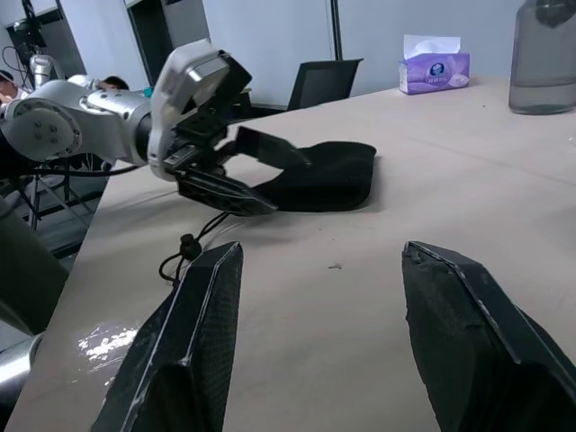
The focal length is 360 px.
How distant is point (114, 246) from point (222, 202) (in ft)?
0.34

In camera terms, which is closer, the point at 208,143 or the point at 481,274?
the point at 481,274

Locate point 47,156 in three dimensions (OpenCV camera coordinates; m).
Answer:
(-0.217, -0.053, 0.325)

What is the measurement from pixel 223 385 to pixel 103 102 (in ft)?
1.01

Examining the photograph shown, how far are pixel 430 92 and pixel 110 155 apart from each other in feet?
1.91

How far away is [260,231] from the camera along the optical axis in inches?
10.84

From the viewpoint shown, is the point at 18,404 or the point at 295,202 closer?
the point at 18,404

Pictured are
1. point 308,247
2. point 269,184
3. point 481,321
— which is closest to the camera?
point 481,321

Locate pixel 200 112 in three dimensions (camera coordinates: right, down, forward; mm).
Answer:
(-66, -82, 287)

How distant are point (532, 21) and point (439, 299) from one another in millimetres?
500

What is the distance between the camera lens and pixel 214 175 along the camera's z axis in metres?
0.28

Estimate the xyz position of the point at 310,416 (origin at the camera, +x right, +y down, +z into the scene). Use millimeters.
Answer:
(11, 74, 129)

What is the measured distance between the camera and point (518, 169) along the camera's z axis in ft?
0.98

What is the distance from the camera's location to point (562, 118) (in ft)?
1.31

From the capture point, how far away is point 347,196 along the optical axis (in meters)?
0.30

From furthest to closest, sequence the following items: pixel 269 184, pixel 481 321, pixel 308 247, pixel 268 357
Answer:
1. pixel 269 184
2. pixel 308 247
3. pixel 268 357
4. pixel 481 321

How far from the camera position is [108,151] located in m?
0.33

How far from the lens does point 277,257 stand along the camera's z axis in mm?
242

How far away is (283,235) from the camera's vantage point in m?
0.27

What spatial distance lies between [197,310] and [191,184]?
0.739 feet

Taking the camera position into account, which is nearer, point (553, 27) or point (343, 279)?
point (343, 279)

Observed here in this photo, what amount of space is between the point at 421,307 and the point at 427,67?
0.69m

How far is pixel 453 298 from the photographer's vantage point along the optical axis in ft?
0.23
